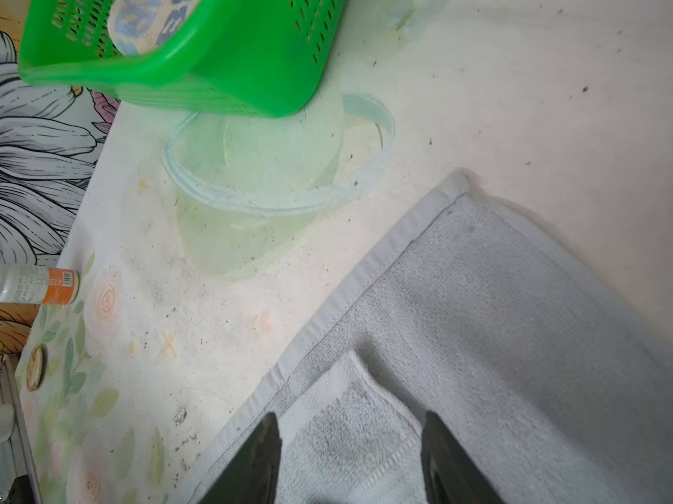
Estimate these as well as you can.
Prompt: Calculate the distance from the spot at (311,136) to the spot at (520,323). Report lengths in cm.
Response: The spot at (311,136) and the spot at (520,323) are 17.7 cm apart.

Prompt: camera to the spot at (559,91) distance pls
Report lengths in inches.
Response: Looking through the camera, the spot at (559,91) is about 5.3 in away.

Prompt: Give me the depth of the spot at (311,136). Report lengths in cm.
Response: From the lens, the spot at (311,136) is about 21.6 cm away.

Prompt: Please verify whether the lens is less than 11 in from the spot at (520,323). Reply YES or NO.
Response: YES

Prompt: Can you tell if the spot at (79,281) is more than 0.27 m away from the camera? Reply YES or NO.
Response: YES

